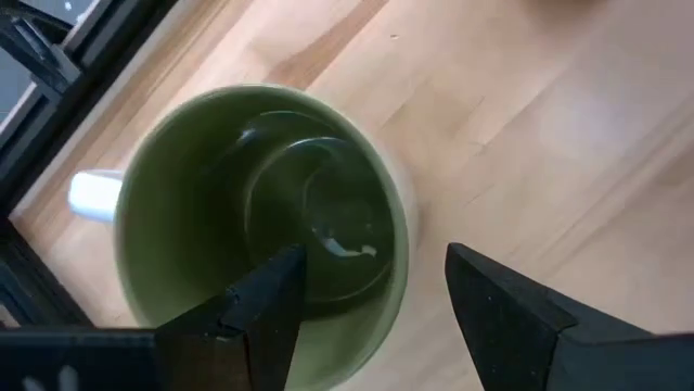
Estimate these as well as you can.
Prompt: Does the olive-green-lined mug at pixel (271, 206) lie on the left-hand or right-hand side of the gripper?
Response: left

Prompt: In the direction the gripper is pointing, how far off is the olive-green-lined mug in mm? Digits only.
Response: 65

